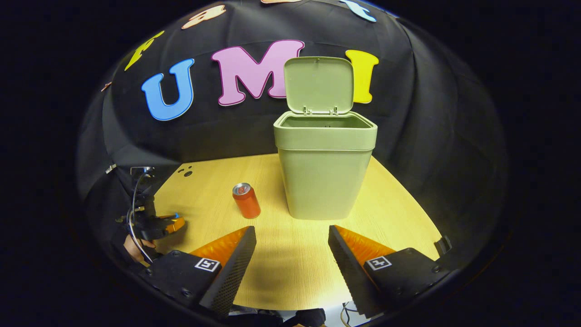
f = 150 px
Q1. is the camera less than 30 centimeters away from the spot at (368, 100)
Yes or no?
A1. no

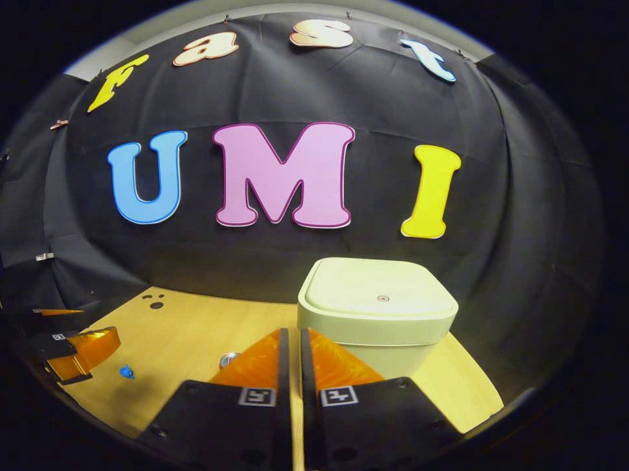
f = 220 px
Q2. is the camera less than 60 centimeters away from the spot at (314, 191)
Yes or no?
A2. yes

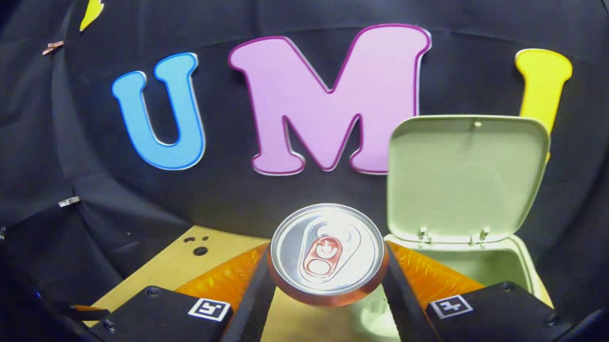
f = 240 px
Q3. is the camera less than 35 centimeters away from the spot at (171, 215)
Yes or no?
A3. no

